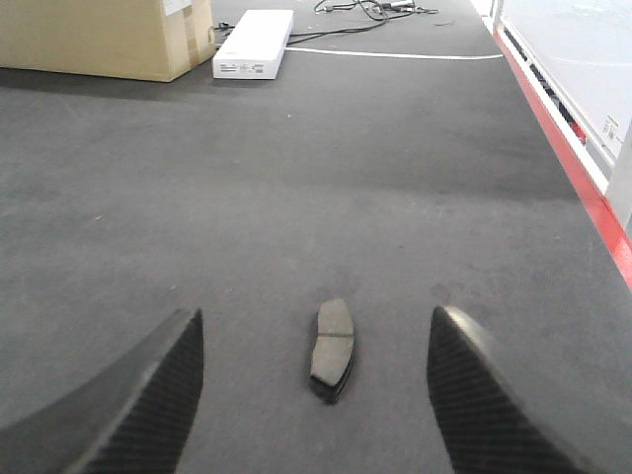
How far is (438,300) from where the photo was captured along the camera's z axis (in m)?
0.489

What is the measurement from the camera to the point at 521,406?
0.268 feet

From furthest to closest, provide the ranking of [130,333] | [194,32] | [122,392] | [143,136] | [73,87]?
[194,32], [73,87], [143,136], [130,333], [122,392]

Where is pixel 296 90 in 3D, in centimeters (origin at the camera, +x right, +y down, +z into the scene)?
(-3.9, -28.0, 104.5)

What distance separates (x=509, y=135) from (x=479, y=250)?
36.2 cm

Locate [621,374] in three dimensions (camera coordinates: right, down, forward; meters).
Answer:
(0.257, 0.129, 0.413)

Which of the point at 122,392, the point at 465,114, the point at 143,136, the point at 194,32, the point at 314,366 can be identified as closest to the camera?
the point at 122,392

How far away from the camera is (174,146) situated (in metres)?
0.801

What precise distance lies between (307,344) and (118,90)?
0.824 meters

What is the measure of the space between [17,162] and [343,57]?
0.805 metres

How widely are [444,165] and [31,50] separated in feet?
3.175

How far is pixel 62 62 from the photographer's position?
1.115 metres

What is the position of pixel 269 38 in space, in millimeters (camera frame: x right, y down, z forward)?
(-116, -462, 1235)

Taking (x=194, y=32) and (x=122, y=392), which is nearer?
(x=122, y=392)

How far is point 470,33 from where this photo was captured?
1.503 meters

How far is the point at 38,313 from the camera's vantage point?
473 mm

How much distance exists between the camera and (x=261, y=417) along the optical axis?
380 millimetres

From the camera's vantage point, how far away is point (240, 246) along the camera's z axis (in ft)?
1.861

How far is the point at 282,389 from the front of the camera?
0.400 m

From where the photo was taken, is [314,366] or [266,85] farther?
[266,85]

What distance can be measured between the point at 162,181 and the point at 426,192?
1.224ft

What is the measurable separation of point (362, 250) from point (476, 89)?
0.650m

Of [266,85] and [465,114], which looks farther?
[266,85]
